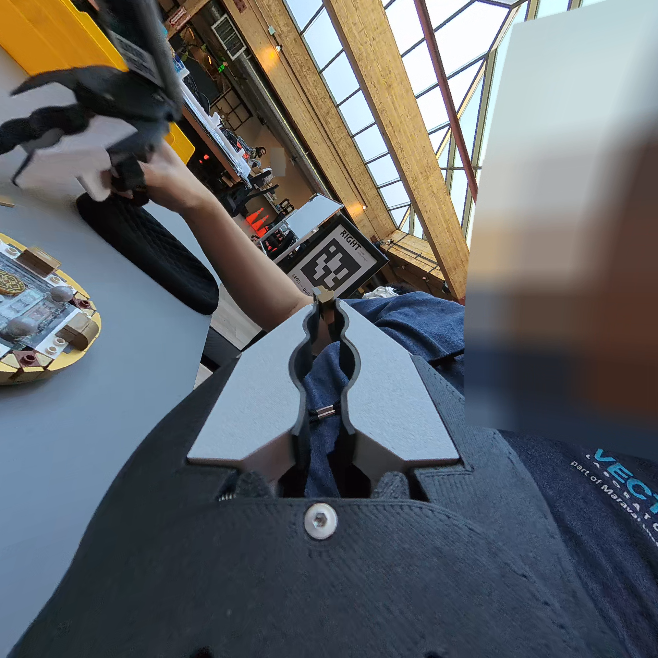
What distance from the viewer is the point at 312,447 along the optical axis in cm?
22.7

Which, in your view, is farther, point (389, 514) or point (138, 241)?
point (138, 241)

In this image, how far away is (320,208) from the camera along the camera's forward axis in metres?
3.210

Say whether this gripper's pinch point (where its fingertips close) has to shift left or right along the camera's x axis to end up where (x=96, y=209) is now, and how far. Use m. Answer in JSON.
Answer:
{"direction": "left", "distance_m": 0.238}

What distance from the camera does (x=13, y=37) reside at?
0.364 metres

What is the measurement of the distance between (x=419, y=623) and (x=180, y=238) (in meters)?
0.555

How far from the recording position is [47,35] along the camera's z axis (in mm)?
367

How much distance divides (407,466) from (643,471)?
258mm

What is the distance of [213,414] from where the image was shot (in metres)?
0.075

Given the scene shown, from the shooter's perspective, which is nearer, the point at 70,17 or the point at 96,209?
the point at 96,209

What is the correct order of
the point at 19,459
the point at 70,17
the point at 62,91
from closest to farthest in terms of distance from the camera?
the point at 19,459
the point at 62,91
the point at 70,17

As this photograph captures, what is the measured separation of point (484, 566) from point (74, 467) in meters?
0.184

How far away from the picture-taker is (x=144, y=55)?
0.244 meters

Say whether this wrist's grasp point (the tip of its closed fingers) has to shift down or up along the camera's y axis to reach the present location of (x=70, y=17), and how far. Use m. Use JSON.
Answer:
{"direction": "up", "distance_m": 0.395}

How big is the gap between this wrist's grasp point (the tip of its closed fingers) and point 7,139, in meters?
0.272

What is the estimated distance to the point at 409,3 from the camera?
4966 mm

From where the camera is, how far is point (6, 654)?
9.1 centimetres

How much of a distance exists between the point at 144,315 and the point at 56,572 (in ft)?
0.661

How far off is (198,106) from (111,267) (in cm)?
190.6

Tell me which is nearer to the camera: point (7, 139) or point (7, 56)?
point (7, 139)

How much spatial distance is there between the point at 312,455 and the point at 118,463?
127 mm

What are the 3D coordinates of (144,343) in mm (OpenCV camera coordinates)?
(-161, 13, 241)

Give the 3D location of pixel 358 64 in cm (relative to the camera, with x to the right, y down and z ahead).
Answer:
(37.8, -341.1, 356.2)

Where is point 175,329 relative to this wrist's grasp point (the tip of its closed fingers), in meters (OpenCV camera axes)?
(-0.162, 0.015, 0.141)

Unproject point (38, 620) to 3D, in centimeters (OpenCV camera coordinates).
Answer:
(-4.5, 4.5, 4.3)

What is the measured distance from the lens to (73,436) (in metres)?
0.148

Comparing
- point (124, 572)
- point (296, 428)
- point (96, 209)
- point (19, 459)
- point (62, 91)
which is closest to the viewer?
point (124, 572)
